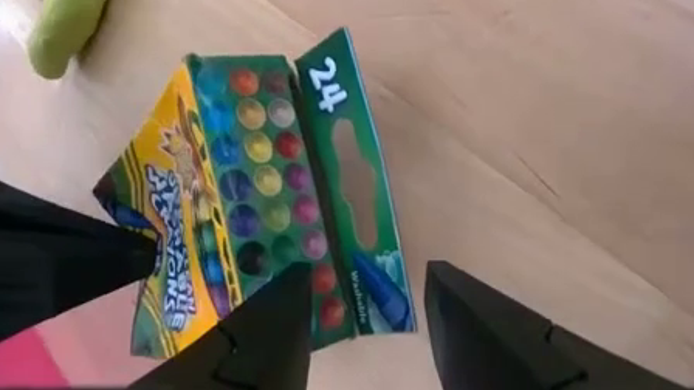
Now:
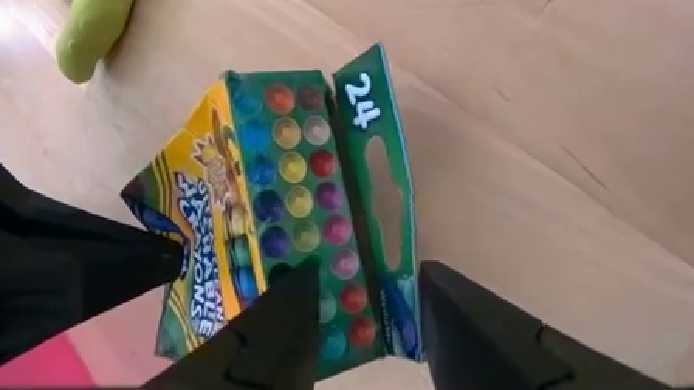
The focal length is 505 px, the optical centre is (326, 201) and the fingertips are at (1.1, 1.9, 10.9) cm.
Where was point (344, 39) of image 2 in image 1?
[308, 39]
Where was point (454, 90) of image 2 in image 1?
[412, 94]
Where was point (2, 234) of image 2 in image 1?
out of view
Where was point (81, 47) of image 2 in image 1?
[53, 43]
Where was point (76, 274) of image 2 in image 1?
[48, 269]
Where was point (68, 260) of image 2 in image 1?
[40, 254]
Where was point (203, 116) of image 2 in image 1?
[169, 104]
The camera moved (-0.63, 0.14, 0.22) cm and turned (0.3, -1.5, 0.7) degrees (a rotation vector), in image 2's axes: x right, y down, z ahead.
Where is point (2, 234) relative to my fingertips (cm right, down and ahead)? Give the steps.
Match in image 1: out of view, so can't triangulate
Estimated depth: about 14.3 cm
Right of the camera = (x - centre x) * depth / focal length = (2 - 326) * 14.3 / 505 = -9.2 cm
Down from the camera = (y - centre y) * depth / focal length = (234 - 201) * 14.3 / 505 = 0.9 cm
From the fingertips = (right, down, depth) - fingertips = (-9.2, 0.9, 14.3) - (1.1, 1.9, 10.9) = (-10.3, -1.0, 3.4) cm
Would closing now pinch that exact spot? no
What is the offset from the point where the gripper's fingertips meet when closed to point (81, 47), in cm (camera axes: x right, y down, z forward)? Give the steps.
Match in image 1: (53, 43)
Lens distortion: small
With the camera's turn undone = (53, 43) rotated by (-0.3, 1.5, -0.7) degrees = (68, 51)
Disparity in x = 68 - 81 = -13 px
Pixels from centre = 68 - 326 = -258 px
Depth = (focal length * move right - pixels from centre * move ahead) / disparity = (505 * (-0.63) - (-258) * 0.22) / (-13) = (-318.15 - (-56.76)) / (-13) = -261.39 / (-13) = 20.1 cm
Right of the camera: about -9.9 cm
Down from the camera: about -6.2 cm
From the fingertips = (right, down, depth) - fingertips = (-9.9, -6.2, 20.1) - (1.1, 1.9, 10.9) = (-11.0, -8.1, 9.2) cm
Would closing now pinch that exact spot? no
